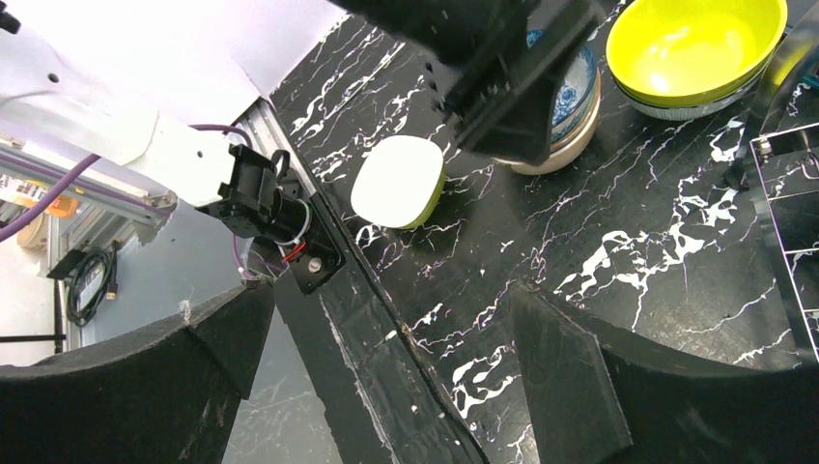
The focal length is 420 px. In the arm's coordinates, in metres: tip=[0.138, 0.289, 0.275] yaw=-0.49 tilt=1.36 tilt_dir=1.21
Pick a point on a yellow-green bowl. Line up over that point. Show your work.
Yellow-green bowl: pixel (690, 47)
Spot straight below the gripper: (553, 371)
Error right in the picture ≈ 0.164 m
Error up in the picture ≈ 0.244 m
Picture right, in the arm's axes = (cos(yaw), sin(yaw)) = (cos(-0.49), sin(-0.49)) = (0.882, -0.471)
Picture up, in the arm's axes = (-sin(yaw), cos(yaw)) = (0.471, 0.882)
Move = error right × picture right + error up × picture up = 0.164 × (0.882, -0.471) + 0.244 × (0.471, 0.882) = (0.260, 0.138) m
Goal = tip + move = (0.138, 0.289) + (0.260, 0.138) = (0.398, 0.427) m
Distance to move = √(0.260² + 0.138²) = 0.294 m
Lined up before moving (within 0.02 m)? 0.294 ≥ 0.02, so no
